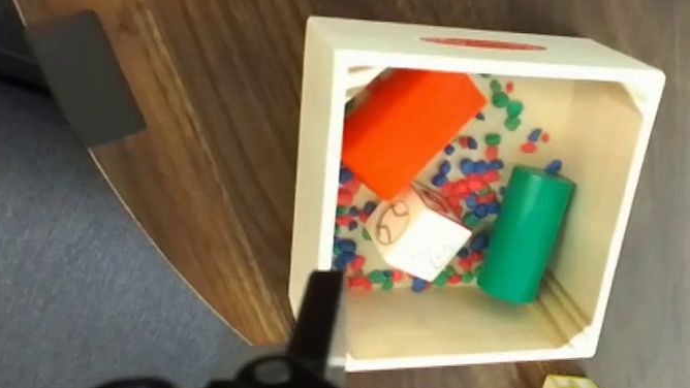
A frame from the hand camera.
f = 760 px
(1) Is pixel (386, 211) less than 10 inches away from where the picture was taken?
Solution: No.
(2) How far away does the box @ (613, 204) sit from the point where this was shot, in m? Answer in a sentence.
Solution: From where the picture was taken, the box @ (613, 204) is about 0.320 meters away.
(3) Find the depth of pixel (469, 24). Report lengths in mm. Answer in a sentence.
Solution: Pixel (469, 24) is at a depth of 328 millimeters.
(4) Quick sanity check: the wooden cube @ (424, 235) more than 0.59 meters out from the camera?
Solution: No.
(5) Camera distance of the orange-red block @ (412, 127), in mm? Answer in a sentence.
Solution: From the lens, the orange-red block @ (412, 127) is about 304 millimeters away.
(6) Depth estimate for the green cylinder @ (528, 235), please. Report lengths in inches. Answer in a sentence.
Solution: Relative to the camera, the green cylinder @ (528, 235) sits at a depth of 13.6 inches.
